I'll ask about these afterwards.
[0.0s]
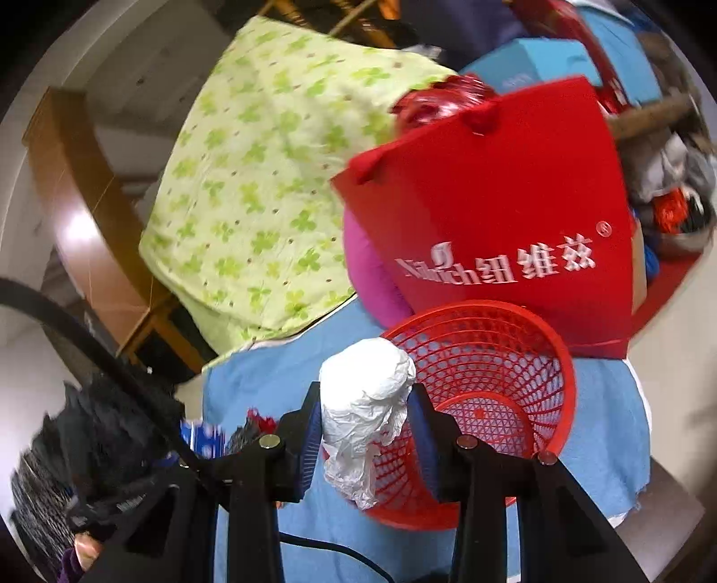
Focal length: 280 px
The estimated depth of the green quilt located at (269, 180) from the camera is 37.0 in.
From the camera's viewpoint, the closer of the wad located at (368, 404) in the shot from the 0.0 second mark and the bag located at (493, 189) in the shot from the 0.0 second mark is the wad.
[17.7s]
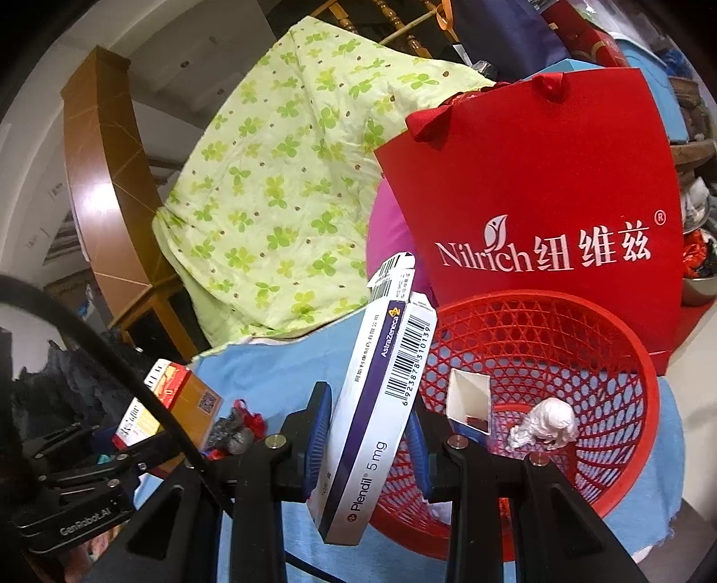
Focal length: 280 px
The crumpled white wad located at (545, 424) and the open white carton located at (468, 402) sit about 3.2 in from each other.
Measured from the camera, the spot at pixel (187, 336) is 39.8 in away.
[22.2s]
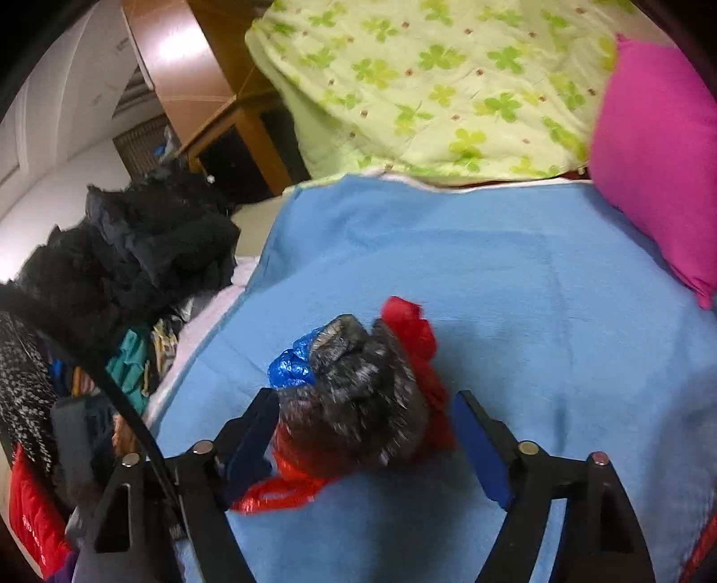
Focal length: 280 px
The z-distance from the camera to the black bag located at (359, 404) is 5.7 in.
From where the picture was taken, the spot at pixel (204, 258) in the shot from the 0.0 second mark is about 40.2 in away.
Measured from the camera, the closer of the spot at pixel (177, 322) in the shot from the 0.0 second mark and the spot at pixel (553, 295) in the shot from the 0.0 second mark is the spot at pixel (553, 295) in the shot from the 0.0 second mark.
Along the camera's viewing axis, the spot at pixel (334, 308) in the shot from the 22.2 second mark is 13.6 in out.
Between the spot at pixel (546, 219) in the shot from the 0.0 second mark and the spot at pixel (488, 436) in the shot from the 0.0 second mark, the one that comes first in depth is the spot at pixel (546, 219) in the shot from the 0.0 second mark.
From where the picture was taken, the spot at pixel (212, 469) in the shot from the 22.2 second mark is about 2.5 in away.
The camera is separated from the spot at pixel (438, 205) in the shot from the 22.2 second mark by 18.0 in.
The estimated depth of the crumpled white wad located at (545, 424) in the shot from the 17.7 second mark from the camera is 7.4 in.
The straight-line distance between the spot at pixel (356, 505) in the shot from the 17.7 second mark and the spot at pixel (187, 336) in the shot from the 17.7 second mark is 46.9 in.
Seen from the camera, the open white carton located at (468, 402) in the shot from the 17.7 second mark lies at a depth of 8.1 in.
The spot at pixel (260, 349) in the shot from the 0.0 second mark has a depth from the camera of 34.2 in.
